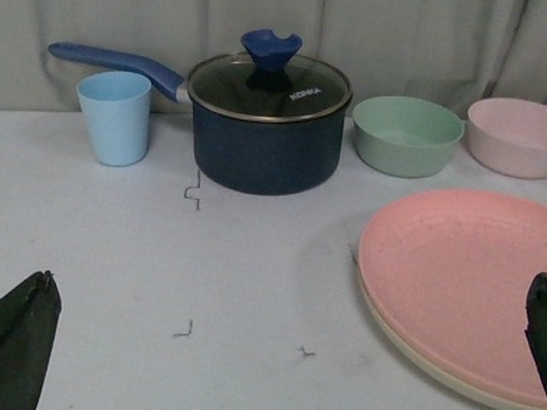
Which direction, left or right, aligns the end effector with the pink plate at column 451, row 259? Tell me briefly.
=> Right for the pink plate.
fingertips—the pot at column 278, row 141 distance, in centimeters? Tell me briefly.
=> Close to 43.7 centimeters.
Along the approach direction, how far must the gripper still advance to reach the pink plate, in centimeters? Tell me briefly.
=> Close to 29.8 centimeters.
